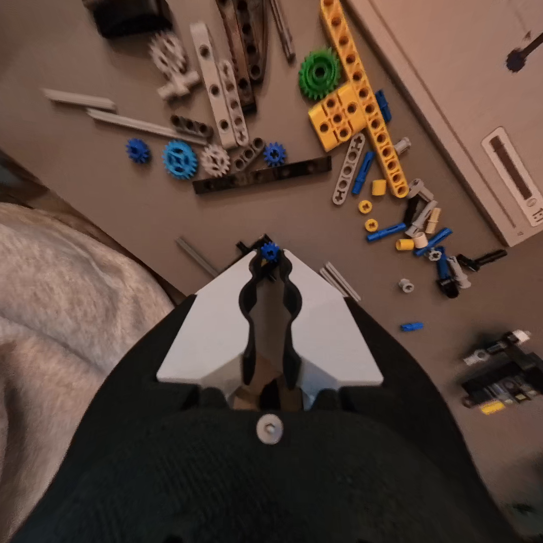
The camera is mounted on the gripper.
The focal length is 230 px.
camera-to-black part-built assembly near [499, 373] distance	0.179 m
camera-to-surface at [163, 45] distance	0.117 m
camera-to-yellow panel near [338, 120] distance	0.127 m
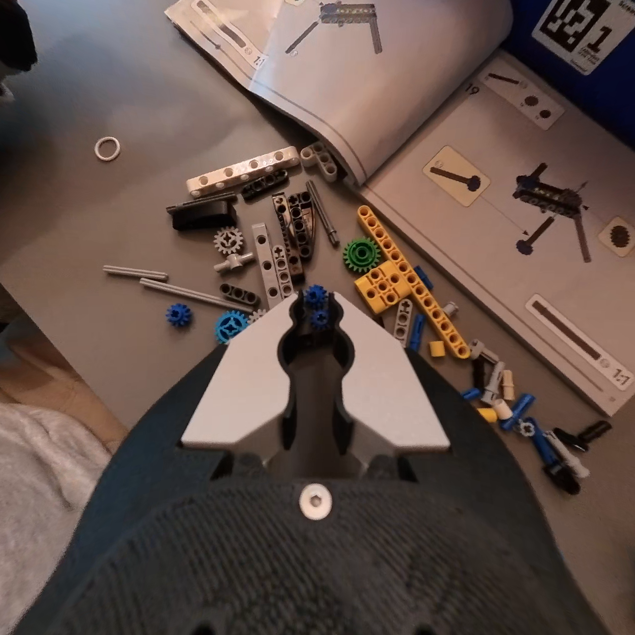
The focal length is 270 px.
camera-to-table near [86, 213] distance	0.171 m
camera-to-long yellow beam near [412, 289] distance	0.150 m
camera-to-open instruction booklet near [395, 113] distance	0.146 m
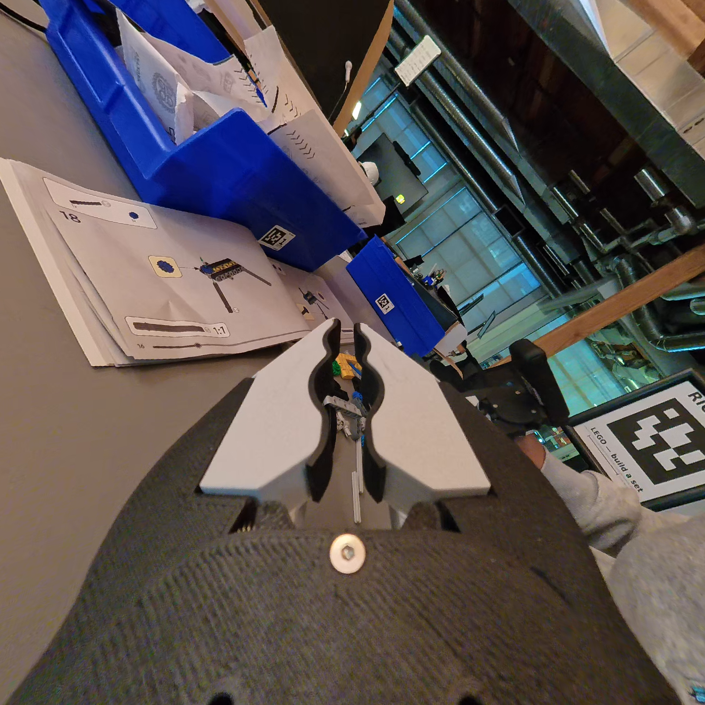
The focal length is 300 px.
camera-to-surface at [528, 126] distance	4.111 m
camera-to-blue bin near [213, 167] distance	0.212 m
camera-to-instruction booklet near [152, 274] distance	0.183 m
